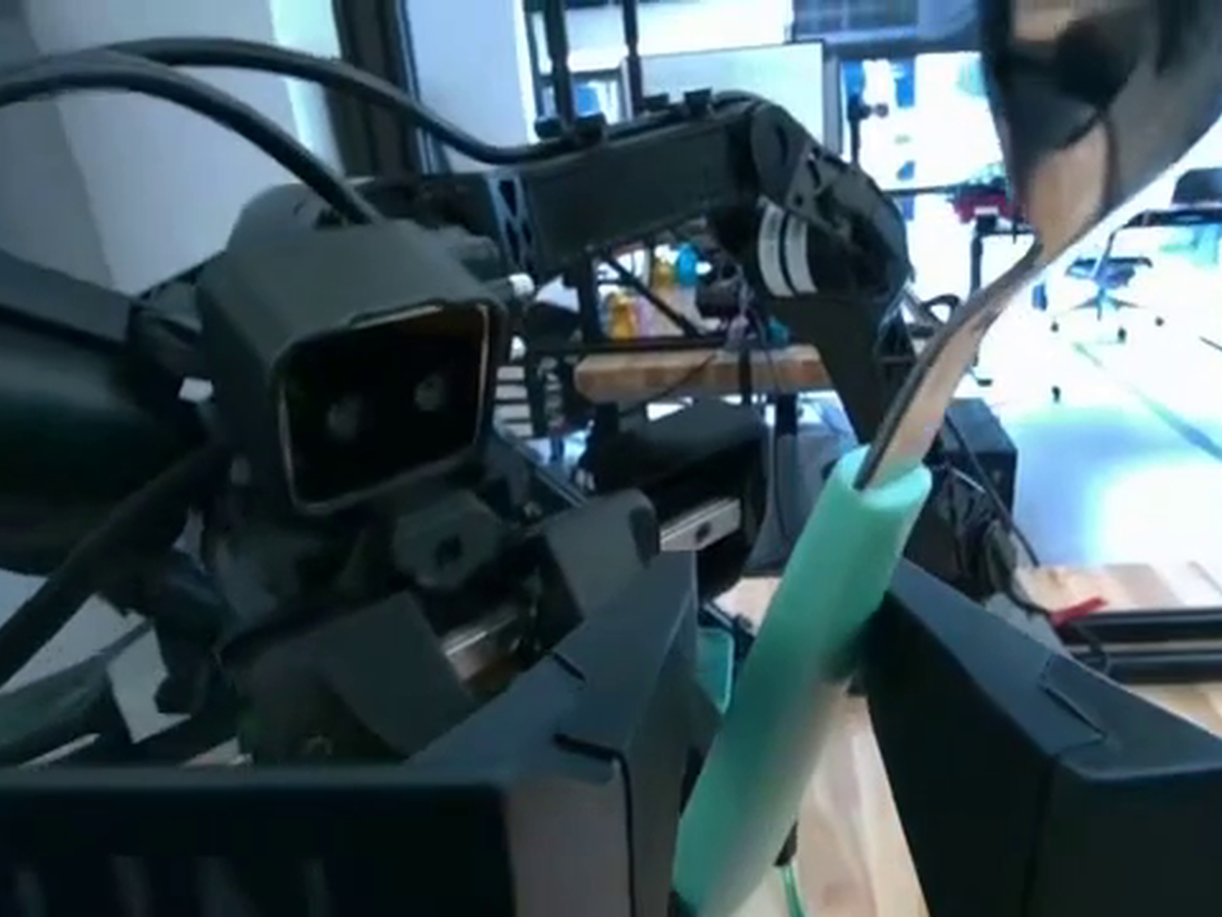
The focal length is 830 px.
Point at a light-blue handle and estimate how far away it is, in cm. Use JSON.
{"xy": [849, 551], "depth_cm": 9.1}
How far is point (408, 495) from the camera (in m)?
0.173
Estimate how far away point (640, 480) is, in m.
0.209
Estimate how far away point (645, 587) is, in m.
0.093
